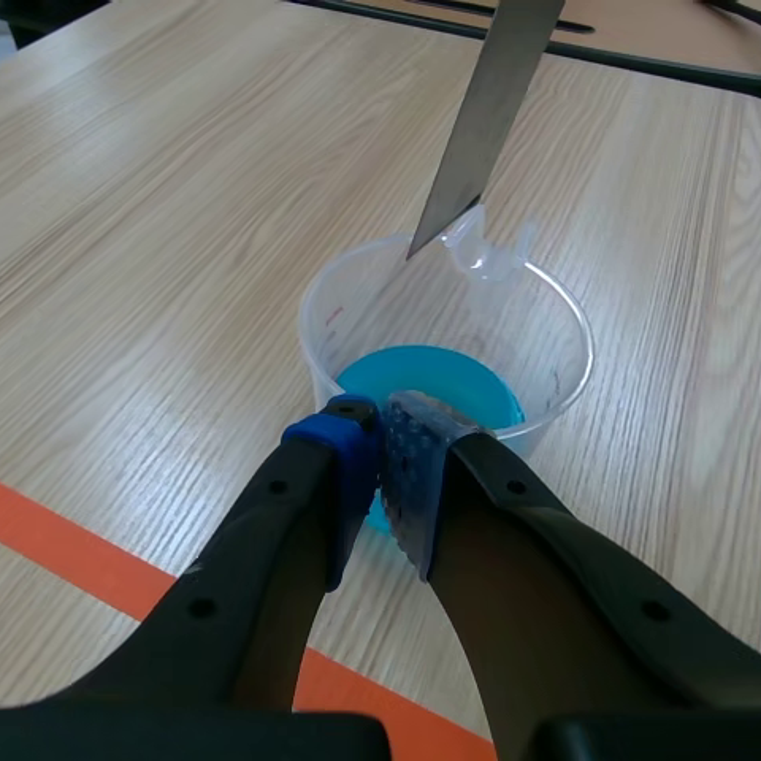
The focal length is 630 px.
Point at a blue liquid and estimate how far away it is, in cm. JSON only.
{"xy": [449, 376], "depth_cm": 26.4}
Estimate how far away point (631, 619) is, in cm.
5.3
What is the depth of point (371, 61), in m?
0.525
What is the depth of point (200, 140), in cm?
44.1
